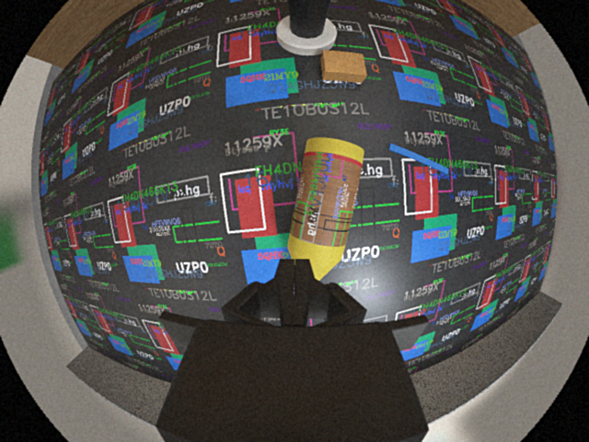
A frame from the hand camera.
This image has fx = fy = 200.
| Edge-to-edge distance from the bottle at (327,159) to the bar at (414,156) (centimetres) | 5.9 |
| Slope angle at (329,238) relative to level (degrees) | 10 |
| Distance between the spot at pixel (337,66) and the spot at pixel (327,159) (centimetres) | 14.5 |
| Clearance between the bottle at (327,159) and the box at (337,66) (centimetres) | 10.5 |
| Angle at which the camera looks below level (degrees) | 80 |
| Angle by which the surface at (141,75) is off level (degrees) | 0 |
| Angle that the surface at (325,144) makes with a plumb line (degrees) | 62 |
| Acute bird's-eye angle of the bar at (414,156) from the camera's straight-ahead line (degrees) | 78 |
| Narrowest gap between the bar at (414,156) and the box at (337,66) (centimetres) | 9.8 |
